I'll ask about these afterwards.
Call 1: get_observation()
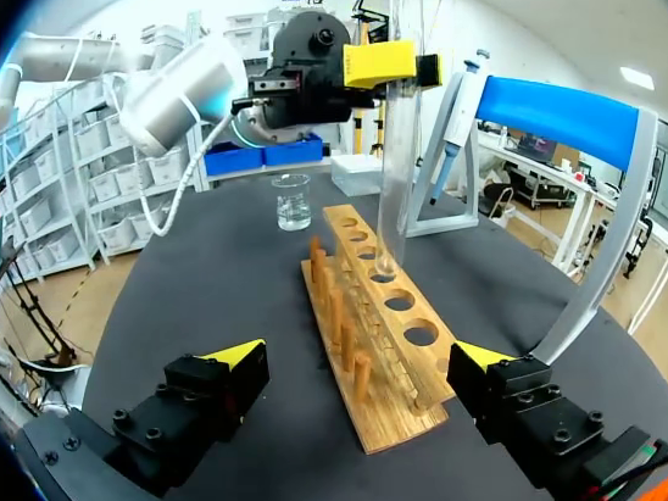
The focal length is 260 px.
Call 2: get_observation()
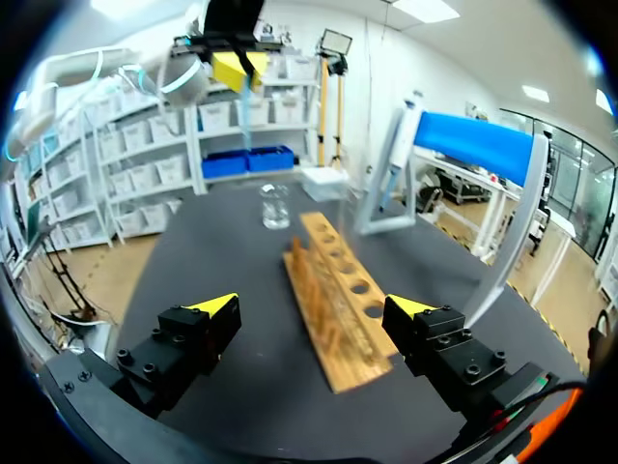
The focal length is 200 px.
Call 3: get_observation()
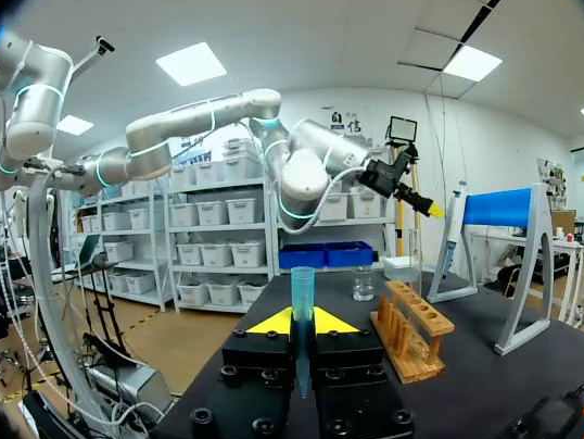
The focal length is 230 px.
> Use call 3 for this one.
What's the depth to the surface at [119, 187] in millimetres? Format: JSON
{"answer_mm": 2532}
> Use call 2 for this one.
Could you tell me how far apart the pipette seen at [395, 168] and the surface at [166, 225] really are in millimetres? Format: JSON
{"answer_mm": 576}
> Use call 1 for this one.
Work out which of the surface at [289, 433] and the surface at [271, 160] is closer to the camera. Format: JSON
{"answer": "surface at [289, 433]"}
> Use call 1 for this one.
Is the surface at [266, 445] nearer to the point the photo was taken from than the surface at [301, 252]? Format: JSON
{"answer": true}
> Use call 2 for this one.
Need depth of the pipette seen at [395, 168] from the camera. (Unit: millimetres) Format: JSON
{"answer_mm": 320}
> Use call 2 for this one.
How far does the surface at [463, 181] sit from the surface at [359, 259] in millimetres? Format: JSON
{"answer_mm": 3072}
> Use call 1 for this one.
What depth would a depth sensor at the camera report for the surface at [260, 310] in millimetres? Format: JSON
{"answer_mm": 281}
